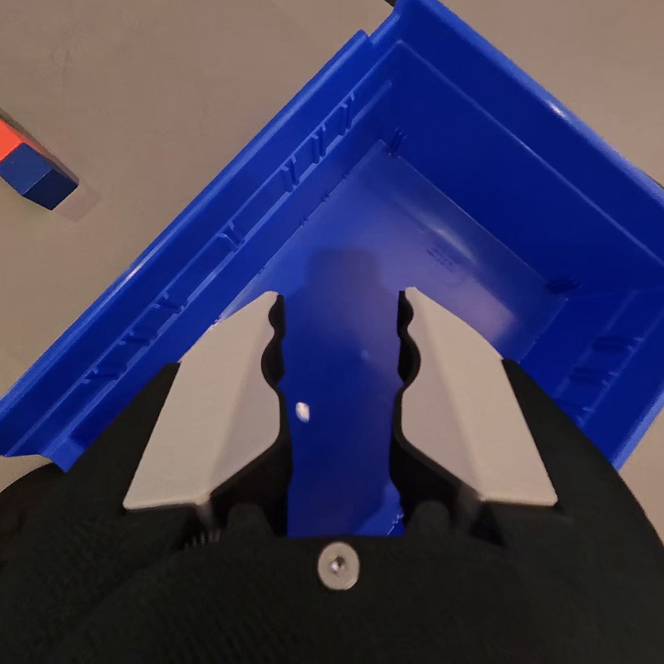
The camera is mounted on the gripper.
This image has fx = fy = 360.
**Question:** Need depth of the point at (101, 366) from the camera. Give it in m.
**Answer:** 0.178 meters.

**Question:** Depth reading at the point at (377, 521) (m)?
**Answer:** 0.249 meters.

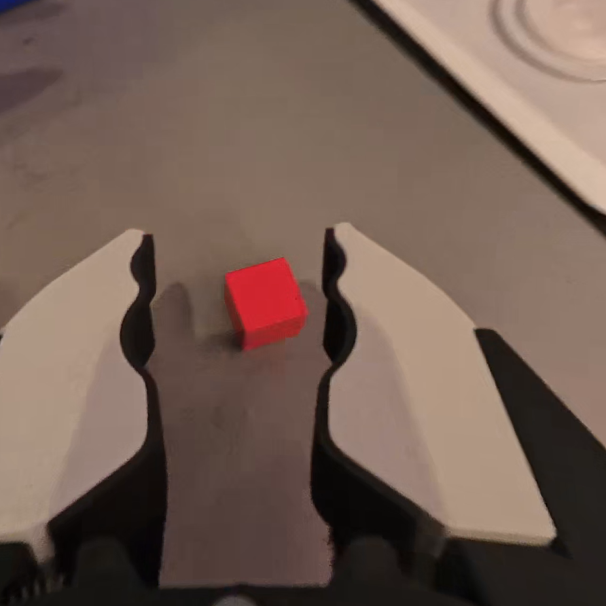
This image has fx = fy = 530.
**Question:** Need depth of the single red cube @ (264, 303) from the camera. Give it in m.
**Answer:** 0.198 meters.

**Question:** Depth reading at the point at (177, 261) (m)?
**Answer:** 0.225 meters.

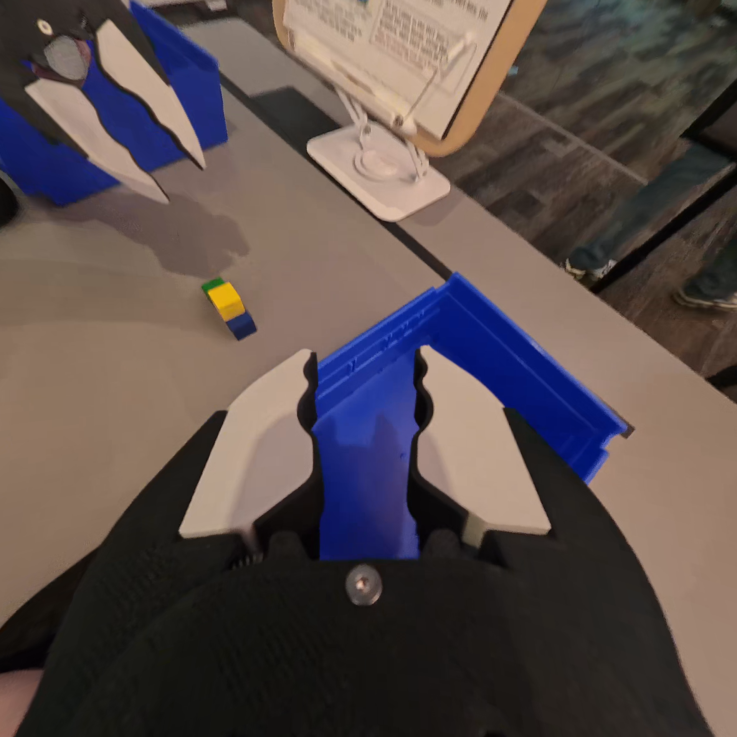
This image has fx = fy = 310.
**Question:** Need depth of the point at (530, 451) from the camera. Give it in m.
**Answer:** 0.079 meters.

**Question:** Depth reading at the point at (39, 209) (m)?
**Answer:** 0.409 meters.

